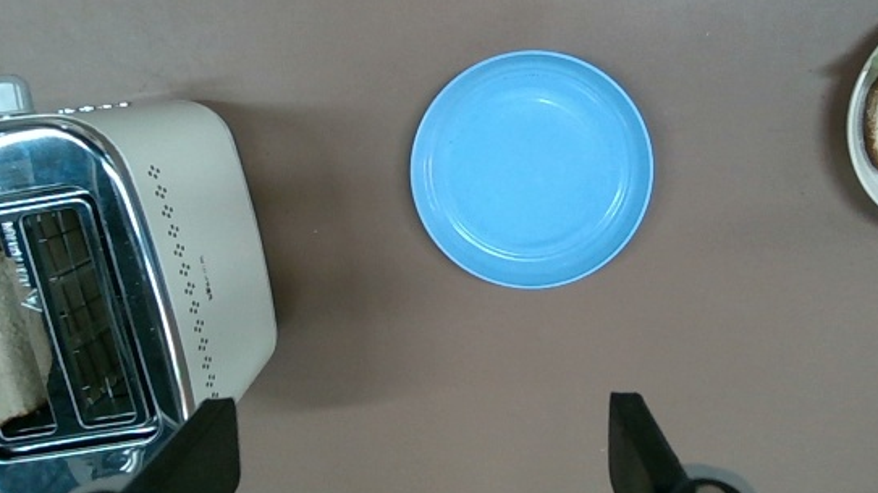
If the camera had to face away from the toaster, which way would it rotate, left or right?
A: left
B: right
B

Taking min over x of the image's centre point and the toaster, which would be picked, the object or the centre?
A: the object
B: the centre
A

